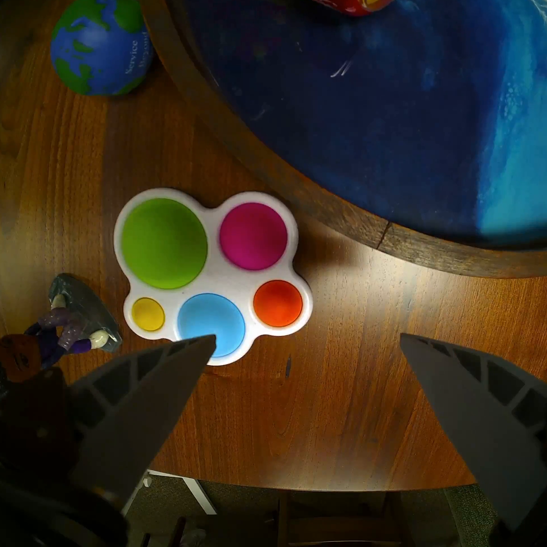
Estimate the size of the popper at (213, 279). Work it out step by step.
Physical size ≈ 11.1 cm
Edge pixels: (203, 206), (226, 364)
Size in the image = √((226 - 203)² + (364 - 206)²) = 160 px
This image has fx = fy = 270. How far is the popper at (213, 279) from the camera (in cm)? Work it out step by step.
Distance = focal length · physical size / size in the image = 270 · 11.1 / 160 = 18.7 cm
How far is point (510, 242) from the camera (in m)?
0.168
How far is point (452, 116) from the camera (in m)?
0.154
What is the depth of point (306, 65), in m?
0.149
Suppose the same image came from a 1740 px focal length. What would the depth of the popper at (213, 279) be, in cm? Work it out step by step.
Distance = focal length · physical size / size in the image = 1740 · 11.1 / 160 = 120.7 cm
